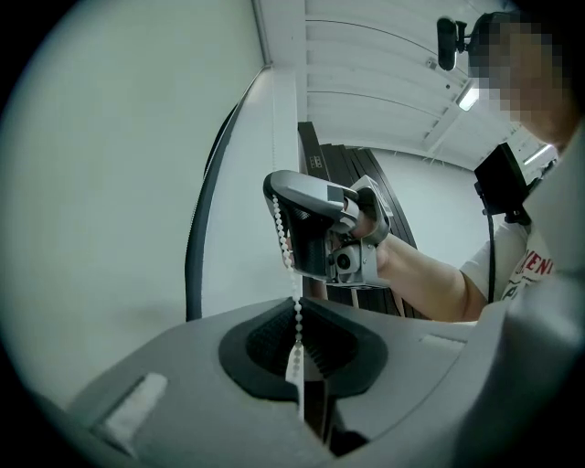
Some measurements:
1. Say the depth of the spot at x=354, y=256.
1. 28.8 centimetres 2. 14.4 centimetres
2
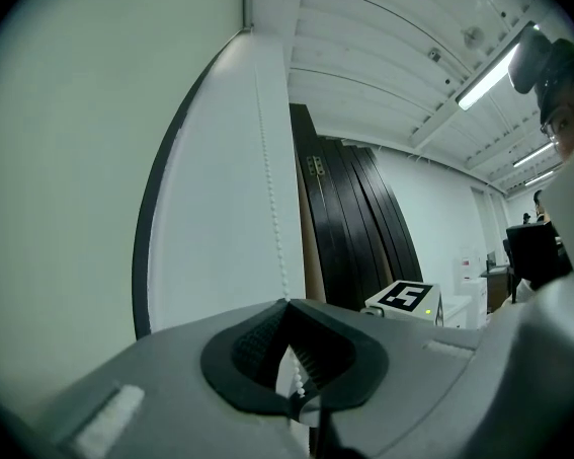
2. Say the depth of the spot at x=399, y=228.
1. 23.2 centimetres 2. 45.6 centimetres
2
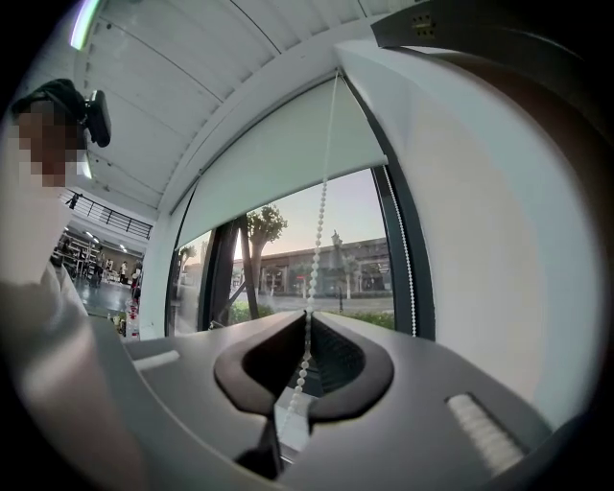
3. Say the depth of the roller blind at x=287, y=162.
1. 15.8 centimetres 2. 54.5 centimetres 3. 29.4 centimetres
2
